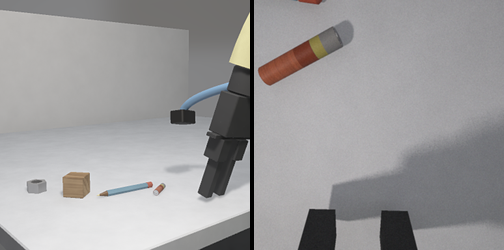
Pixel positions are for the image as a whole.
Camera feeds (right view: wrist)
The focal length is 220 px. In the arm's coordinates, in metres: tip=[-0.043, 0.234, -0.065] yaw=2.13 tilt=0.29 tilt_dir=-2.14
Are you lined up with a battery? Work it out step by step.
Battery: pixel (301, 56)
Spot straight below the gripper: (359, 213)
Error right in the image: about -0.030 m
Error up in the image: about 0.085 m
Image right, in the arm's axes = (cos(yaw), sin(yaw)) = (cos(2.13), sin(2.13)) = (-0.531, 0.848)
Image up, in the arm's axes = (-sin(yaw), cos(yaw)) = (-0.848, -0.531)
Move = error right * image right + error up * image up = -0.030 * (-0.531, 0.848) + 0.085 * (-0.848, -0.531) = (-0.056, -0.071) m
Goal = tip + move = (-0.043, 0.234) + (-0.056, -0.071) = (-0.099, 0.163) m
Distance to move = sqrt((-0.056)^2 + (-0.071)^2) = 0.090 m
Lined up (within 0.02 m)? 0.090 >= 0.02, so no
